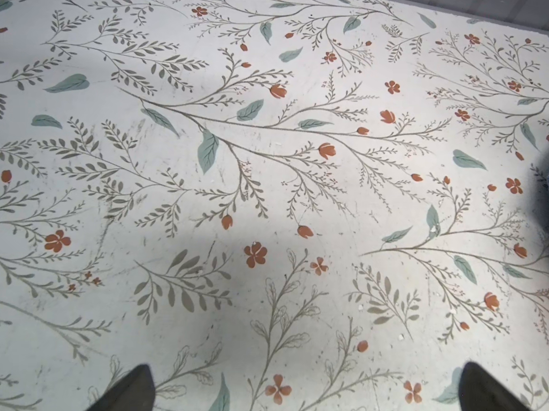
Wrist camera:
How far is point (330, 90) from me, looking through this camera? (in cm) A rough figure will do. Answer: Roughly 29 cm.
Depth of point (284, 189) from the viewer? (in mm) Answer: Roughly 242 mm.
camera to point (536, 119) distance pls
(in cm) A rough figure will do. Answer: Roughly 29 cm.
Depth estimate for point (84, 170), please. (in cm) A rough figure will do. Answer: Roughly 24 cm.
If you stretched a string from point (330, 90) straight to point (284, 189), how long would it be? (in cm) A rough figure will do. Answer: Roughly 11 cm.
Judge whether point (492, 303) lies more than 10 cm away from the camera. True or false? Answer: True.
